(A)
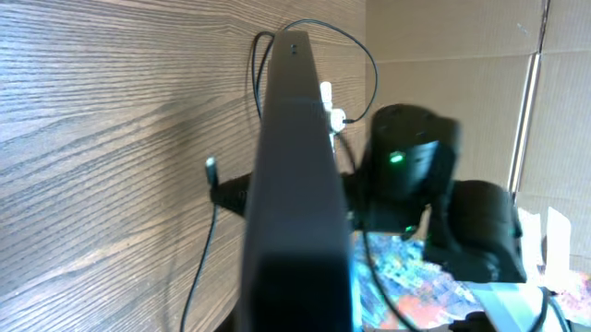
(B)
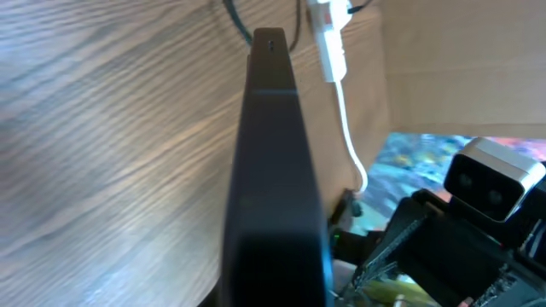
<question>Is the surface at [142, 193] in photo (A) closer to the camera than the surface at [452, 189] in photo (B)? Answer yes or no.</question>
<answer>No</answer>
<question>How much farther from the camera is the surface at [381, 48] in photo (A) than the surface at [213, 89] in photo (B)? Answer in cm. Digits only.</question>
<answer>57</answer>
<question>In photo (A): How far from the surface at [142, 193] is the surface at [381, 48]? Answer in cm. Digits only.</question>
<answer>84</answer>
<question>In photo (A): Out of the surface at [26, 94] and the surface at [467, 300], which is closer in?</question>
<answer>surface at [26, 94]</answer>
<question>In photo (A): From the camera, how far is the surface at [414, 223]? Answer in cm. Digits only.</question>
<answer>27</answer>
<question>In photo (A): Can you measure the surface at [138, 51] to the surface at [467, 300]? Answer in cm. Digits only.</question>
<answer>118</answer>
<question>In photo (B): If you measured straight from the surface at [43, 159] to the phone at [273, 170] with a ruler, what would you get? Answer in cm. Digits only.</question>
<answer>24</answer>
